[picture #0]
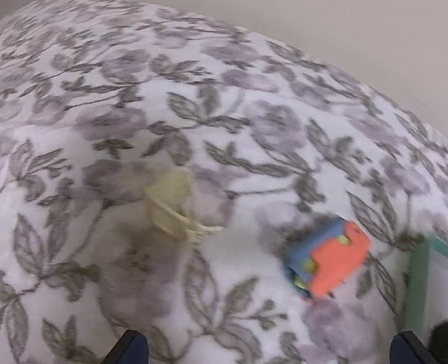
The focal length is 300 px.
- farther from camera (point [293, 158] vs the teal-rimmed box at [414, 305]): Point [293, 158].
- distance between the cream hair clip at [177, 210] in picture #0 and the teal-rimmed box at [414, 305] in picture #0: 19 cm.
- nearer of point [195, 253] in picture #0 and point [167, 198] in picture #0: Point [167, 198] in picture #0.
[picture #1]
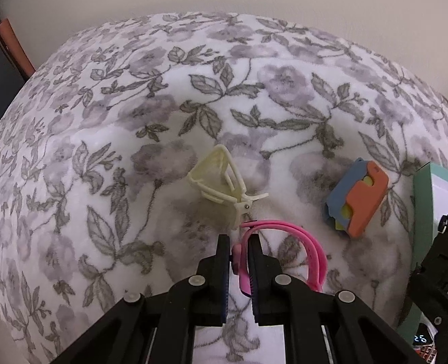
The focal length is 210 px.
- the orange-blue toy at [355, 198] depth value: 14 cm.
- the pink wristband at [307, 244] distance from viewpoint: 12 cm.
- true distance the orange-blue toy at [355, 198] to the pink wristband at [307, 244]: 6 cm.
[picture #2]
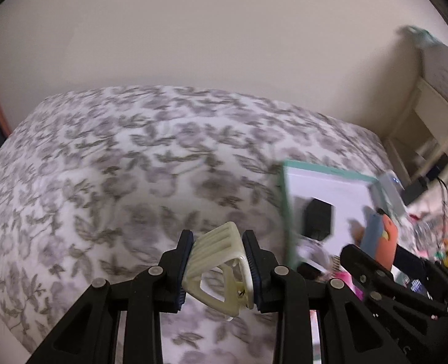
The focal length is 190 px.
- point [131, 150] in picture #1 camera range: 20 cm.
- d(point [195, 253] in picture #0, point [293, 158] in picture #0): 13 cm.
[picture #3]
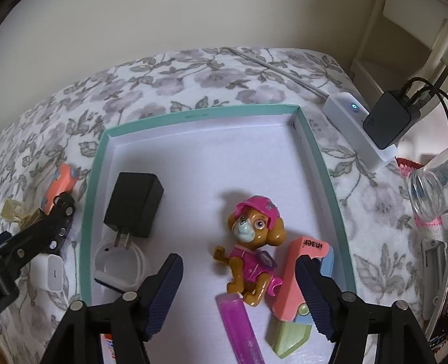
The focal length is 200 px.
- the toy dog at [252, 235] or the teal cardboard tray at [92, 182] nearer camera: The toy dog.
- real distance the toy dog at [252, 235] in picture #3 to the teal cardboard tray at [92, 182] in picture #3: 17 cm.
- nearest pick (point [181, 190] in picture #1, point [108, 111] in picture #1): Point [181, 190] in picture #1.
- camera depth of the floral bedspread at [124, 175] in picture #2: 29 cm.
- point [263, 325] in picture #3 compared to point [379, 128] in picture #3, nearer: Point [263, 325] in picture #3.
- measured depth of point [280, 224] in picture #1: 13 cm.
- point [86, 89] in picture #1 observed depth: 26 cm.
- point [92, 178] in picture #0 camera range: 24 cm.
